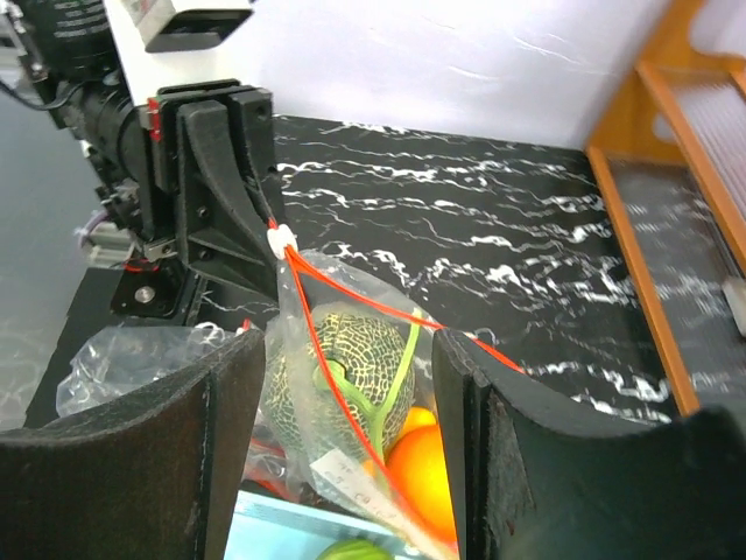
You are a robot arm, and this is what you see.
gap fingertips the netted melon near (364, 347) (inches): 3.9
